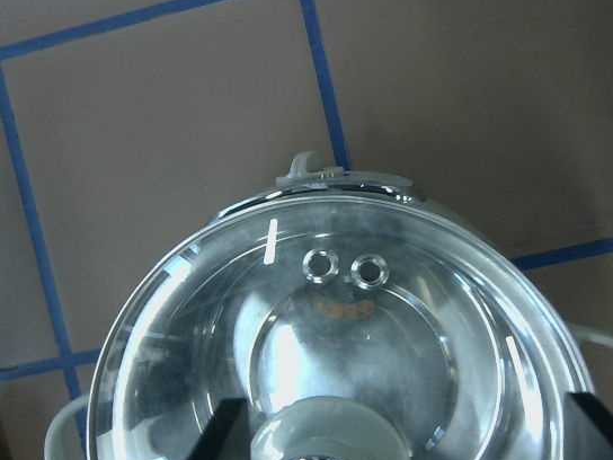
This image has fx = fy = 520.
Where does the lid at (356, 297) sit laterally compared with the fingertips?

left by 1.6 cm

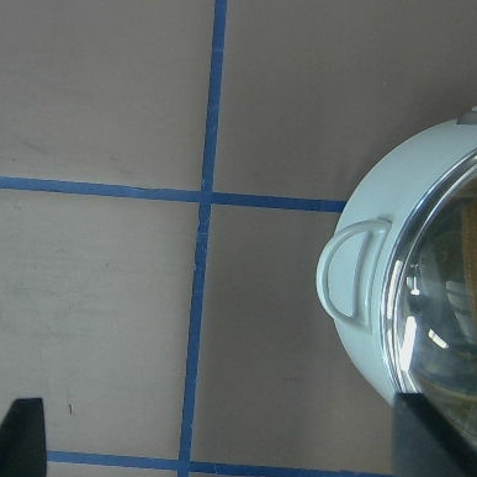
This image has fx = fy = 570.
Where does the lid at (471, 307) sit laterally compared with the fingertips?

right by 22.1 cm

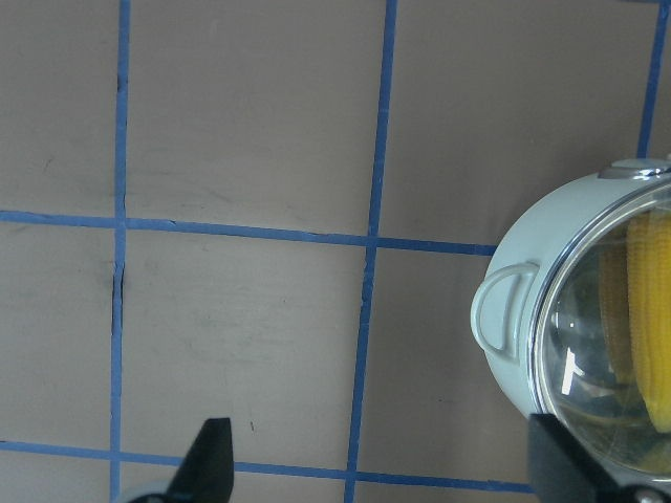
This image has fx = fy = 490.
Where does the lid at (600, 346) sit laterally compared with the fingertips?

right by 21.6 cm

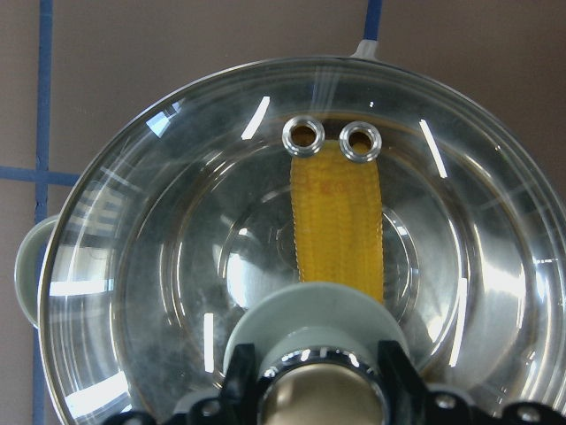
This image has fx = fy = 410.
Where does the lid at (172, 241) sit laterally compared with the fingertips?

left by 8.2 cm

